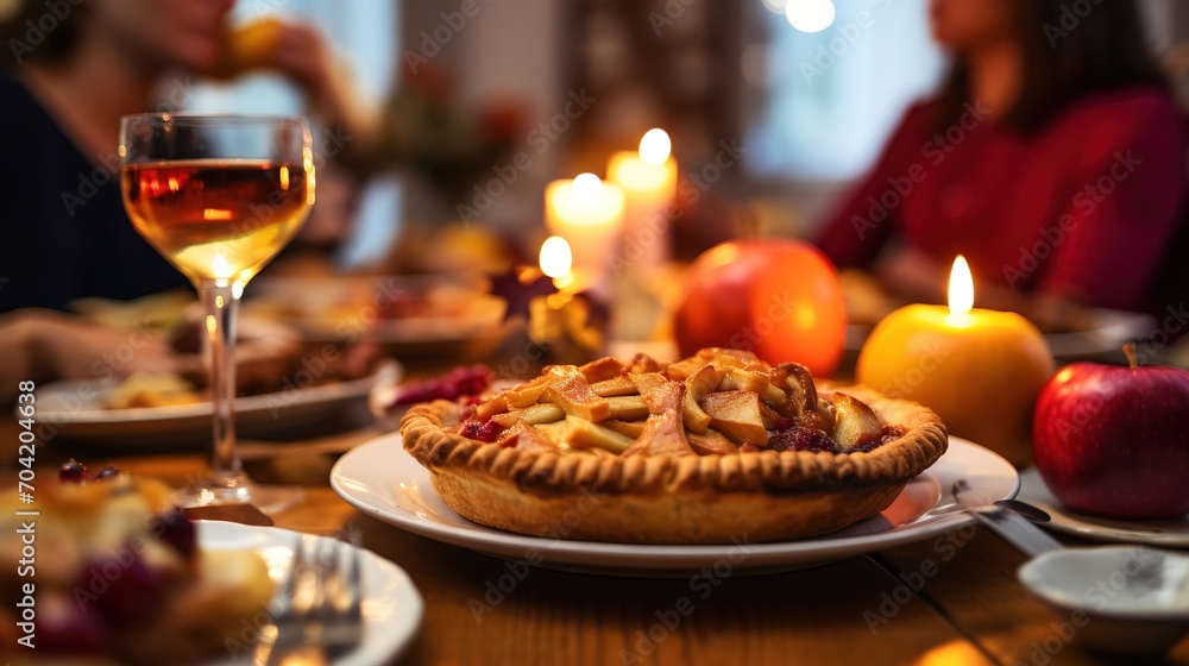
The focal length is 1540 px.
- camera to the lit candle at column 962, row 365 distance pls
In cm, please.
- about 74.2 centimeters
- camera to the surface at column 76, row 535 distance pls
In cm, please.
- about 47.3 centimeters
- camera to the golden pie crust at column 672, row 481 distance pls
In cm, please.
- about 53.9 centimeters
